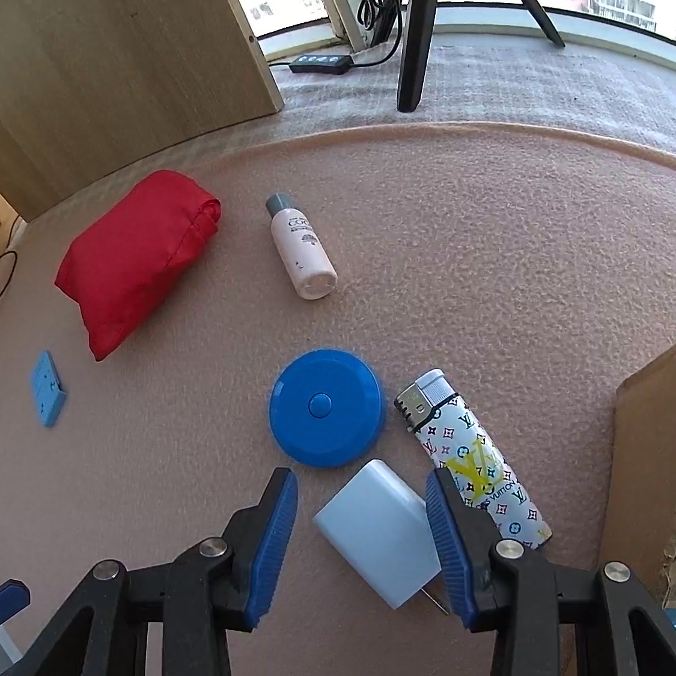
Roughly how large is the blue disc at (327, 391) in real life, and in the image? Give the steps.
True size ≈ 4.8 cm
Opposite edges: (327, 349), (327, 467)
Size in pixels = 467 − 349 = 118 px
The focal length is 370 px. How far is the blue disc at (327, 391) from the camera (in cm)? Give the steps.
Distance from the camera = focal length × true size ÷ size in pixels = 370 × 4.8 ÷ 118 = 15.1 cm
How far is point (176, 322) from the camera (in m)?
0.203
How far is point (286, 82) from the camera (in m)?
0.255
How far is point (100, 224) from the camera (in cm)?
18.7
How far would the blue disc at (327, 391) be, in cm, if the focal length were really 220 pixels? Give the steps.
Distance from the camera = focal length × true size ÷ size in pixels = 220 × 4.8 ÷ 118 = 8.9 cm
